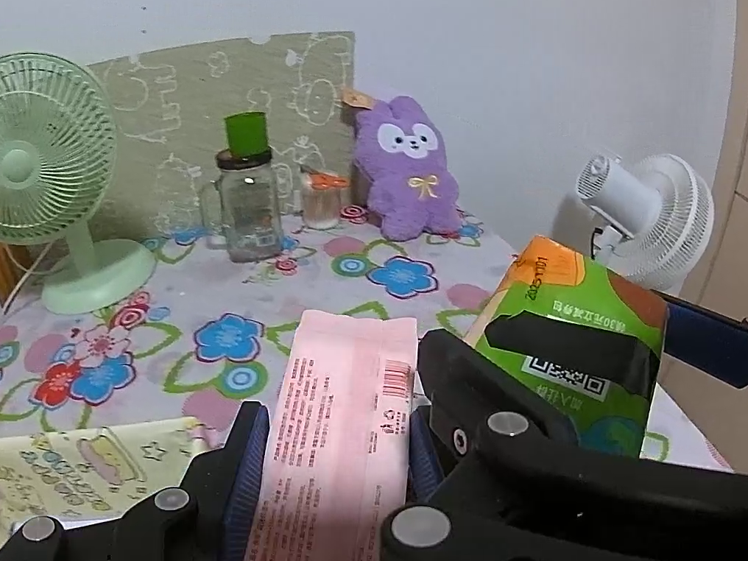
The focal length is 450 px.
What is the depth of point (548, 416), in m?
0.072
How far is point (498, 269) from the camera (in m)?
0.551
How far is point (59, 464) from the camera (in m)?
0.232
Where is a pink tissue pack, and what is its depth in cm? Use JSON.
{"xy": [345, 432], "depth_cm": 11.6}
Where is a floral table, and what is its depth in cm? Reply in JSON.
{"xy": [213, 300], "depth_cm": 51.7}
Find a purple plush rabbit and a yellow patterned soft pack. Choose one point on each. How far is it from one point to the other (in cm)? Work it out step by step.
Purple plush rabbit: pixel (408, 167), depth ≈ 60.1 cm
Yellow patterned soft pack: pixel (36, 491), depth ≈ 23.6 cm
Difference in the image plane ≈ 43.2 cm
Depth difference = 60.1 − 23.6 = 36.5 cm
Straight-line distance = √(difference in the image plane² + depth difference²) = √(43.2² + 36.5²) = 56.6 cm
